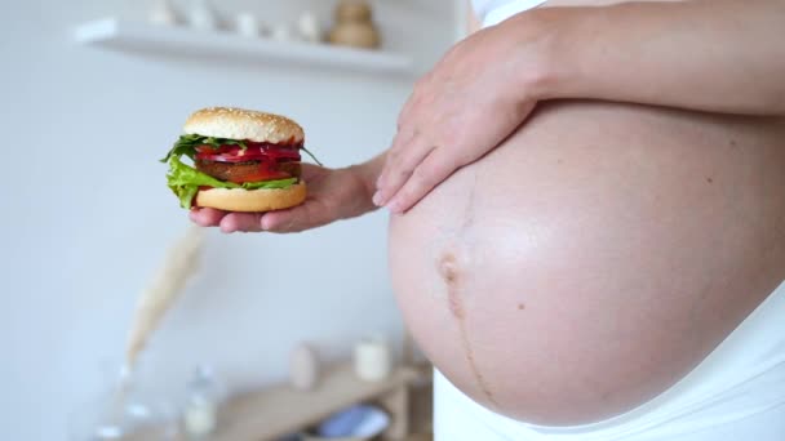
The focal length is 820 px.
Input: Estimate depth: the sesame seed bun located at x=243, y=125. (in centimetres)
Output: I'd estimate 68.9 centimetres.
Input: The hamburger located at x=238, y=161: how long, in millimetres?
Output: 132 millimetres end to end.
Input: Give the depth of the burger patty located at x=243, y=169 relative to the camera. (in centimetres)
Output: The camera is 70.0 centimetres from the burger patty located at x=243, y=169.
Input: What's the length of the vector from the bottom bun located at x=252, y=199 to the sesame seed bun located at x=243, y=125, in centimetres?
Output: Looks like 6.3 centimetres.
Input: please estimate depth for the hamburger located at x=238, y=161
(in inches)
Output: The camera is 27.6 inches from the hamburger located at x=238, y=161.
